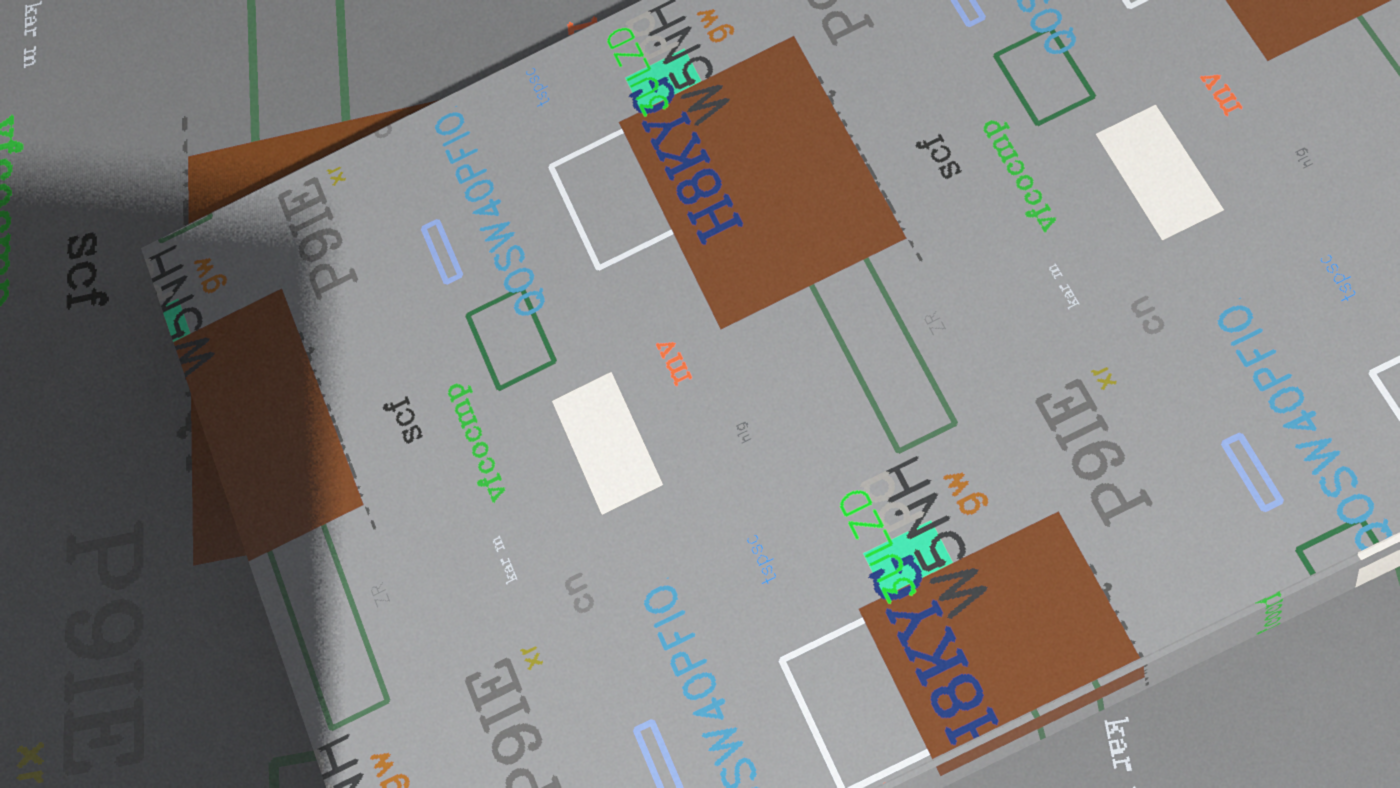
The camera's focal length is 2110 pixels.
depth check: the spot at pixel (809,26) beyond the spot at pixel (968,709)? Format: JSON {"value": true}
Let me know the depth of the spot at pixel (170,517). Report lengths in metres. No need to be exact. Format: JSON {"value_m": 0.39}
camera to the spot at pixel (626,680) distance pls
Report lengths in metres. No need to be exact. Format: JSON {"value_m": 0.34}
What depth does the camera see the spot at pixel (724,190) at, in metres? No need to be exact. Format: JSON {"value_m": 0.38}
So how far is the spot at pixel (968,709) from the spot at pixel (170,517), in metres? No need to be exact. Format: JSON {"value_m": 0.16}
